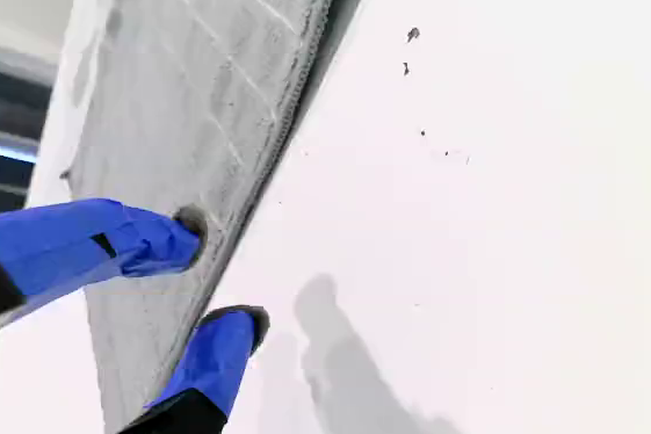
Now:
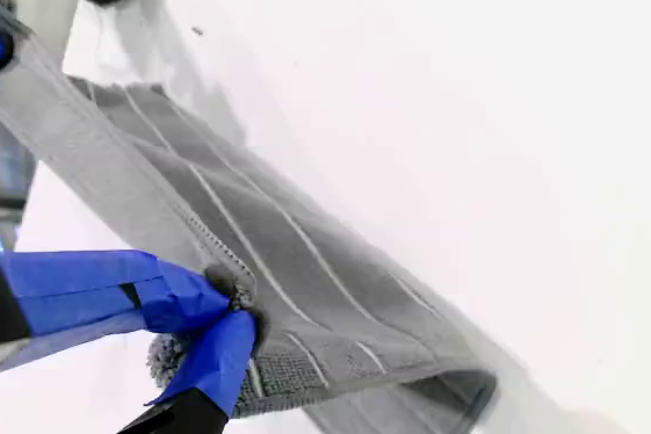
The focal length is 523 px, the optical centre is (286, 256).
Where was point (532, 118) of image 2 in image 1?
out of view
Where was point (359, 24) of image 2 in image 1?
out of view
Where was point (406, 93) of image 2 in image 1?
out of view
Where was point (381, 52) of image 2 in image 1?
out of view
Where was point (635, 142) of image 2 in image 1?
out of view
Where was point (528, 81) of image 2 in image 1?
out of view
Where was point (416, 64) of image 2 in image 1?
out of view
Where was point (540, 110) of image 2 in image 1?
out of view
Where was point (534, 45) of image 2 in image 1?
out of view
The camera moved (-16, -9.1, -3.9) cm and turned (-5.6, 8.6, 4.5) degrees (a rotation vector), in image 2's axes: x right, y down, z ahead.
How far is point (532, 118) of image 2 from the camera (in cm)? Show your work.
In image 1: out of view, so can't triangulate
Depth ≈ 23.0 cm
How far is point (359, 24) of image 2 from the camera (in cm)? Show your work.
In image 1: out of view, so can't triangulate
Depth ≈ 28.7 cm
